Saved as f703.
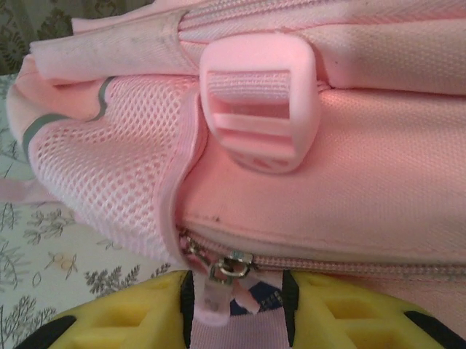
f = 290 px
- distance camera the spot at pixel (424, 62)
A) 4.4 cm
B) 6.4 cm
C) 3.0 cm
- B) 6.4 cm
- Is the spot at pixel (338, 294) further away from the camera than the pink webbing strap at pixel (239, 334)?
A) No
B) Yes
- A) No
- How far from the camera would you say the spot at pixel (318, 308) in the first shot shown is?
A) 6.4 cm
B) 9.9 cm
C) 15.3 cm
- A) 6.4 cm
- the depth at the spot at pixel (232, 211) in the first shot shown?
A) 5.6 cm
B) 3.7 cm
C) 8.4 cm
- C) 8.4 cm
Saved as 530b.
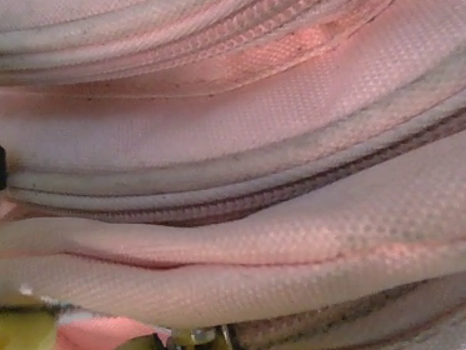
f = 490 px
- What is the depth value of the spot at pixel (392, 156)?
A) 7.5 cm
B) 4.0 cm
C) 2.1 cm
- A) 7.5 cm
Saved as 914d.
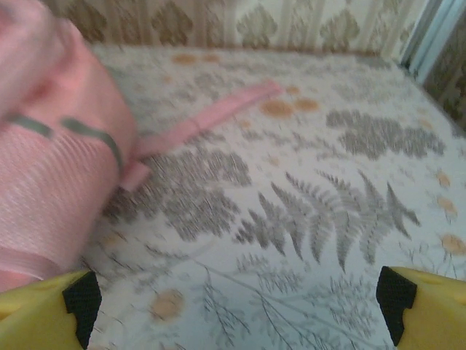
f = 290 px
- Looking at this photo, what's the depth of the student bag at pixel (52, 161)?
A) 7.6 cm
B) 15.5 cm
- B) 15.5 cm
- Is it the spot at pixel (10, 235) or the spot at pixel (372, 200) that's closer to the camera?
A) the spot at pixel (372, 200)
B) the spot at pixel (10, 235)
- B) the spot at pixel (10, 235)
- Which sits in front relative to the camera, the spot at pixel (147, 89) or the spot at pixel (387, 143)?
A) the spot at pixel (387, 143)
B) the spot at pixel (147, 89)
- A) the spot at pixel (387, 143)
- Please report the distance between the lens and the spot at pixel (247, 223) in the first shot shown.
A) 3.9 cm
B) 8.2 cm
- B) 8.2 cm
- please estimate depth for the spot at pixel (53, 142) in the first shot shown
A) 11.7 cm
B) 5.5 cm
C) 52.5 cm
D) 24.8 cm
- A) 11.7 cm
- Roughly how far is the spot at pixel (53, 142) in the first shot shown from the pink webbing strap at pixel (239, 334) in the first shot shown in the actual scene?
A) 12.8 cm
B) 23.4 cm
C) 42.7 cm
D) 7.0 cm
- A) 12.8 cm
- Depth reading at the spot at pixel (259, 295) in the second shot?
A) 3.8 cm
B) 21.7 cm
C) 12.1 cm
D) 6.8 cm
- D) 6.8 cm
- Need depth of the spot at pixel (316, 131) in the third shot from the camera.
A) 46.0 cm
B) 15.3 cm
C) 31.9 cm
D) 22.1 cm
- C) 31.9 cm
